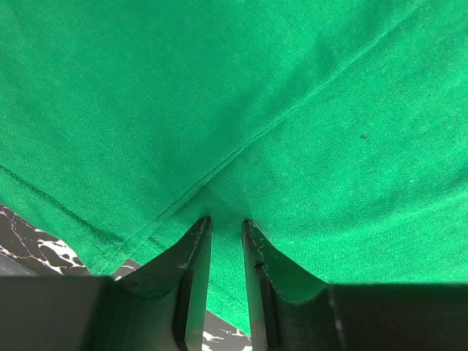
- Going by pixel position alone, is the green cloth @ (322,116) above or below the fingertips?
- Above
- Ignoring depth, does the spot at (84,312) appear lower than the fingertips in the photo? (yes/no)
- Yes
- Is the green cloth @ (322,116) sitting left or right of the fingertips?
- Right
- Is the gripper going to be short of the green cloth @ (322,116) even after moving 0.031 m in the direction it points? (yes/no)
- No
